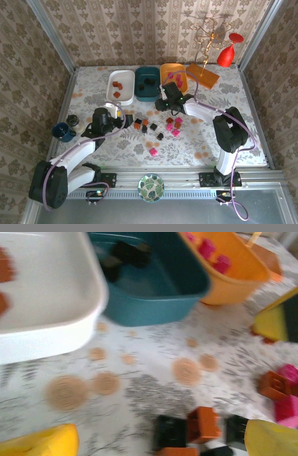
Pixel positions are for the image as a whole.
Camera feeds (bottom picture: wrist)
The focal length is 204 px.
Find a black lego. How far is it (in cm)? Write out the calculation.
Location: (170, 432)
Edges: (153, 433), (186, 433)
Span in pixels = 186 - 153 = 33 px
True span: about 3.3 cm
Distance from the camera = focal length * true span / span in pixels = 204 * 3.3 / 33 = 20.4 cm
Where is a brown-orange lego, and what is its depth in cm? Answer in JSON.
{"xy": [202, 422], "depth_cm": 20.4}
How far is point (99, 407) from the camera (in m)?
0.211
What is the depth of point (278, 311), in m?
0.183
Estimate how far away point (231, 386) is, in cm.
28.2
